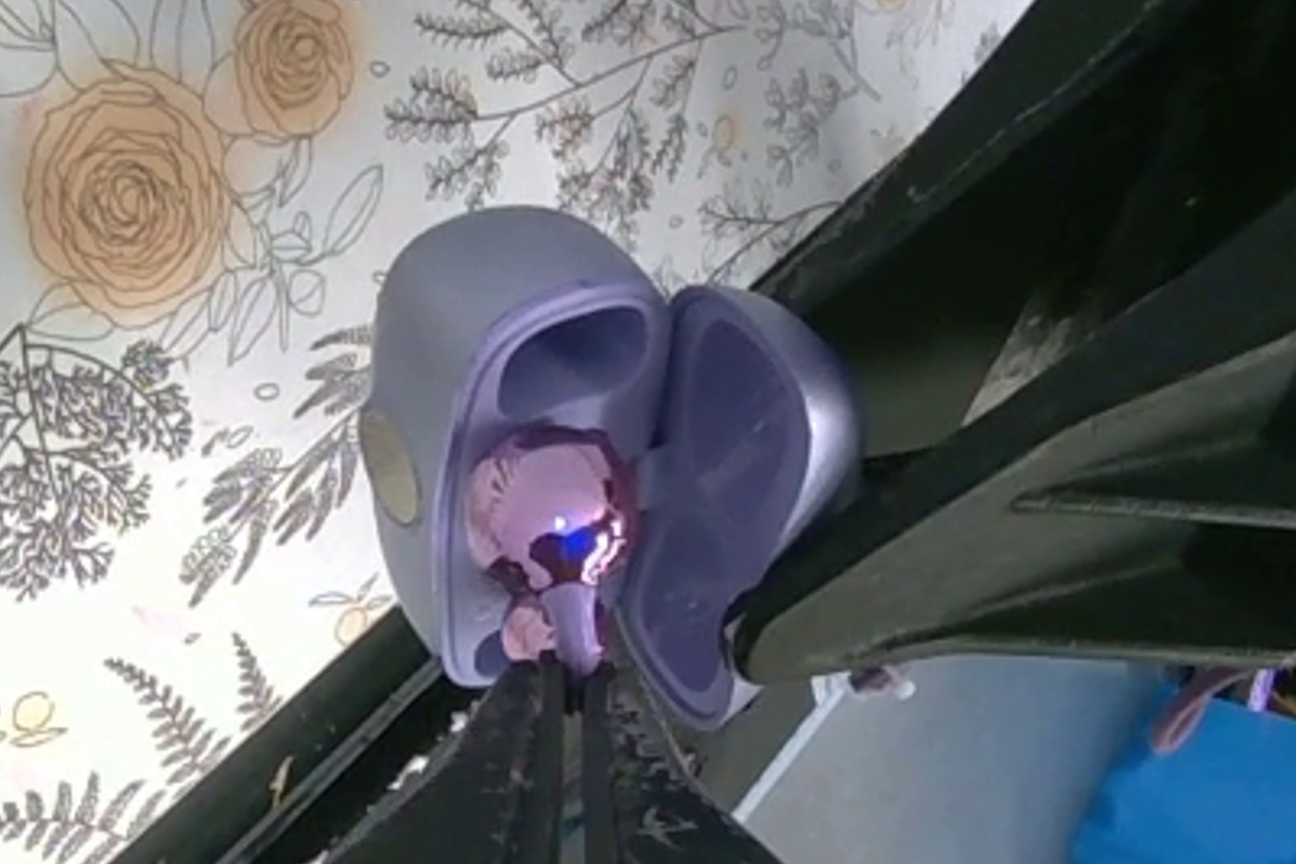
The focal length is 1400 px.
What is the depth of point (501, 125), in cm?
29.7
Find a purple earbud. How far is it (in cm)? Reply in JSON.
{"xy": [547, 485], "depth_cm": 14.9}
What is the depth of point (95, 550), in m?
0.246
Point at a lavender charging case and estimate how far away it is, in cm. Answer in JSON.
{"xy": [527, 336], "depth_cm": 14.0}
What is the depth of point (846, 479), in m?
0.149
